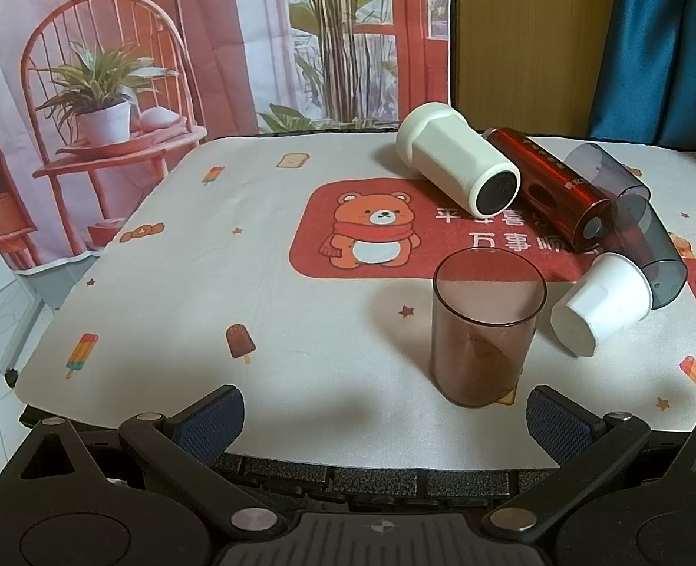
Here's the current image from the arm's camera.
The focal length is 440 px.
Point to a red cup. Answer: 553,196
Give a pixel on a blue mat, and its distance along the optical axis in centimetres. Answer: I can't tell, because I don't see any blue mat.
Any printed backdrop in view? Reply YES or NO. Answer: YES
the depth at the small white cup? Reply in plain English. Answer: That's 27.8 centimetres.
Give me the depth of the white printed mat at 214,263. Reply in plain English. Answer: Its depth is about 43.6 centimetres.
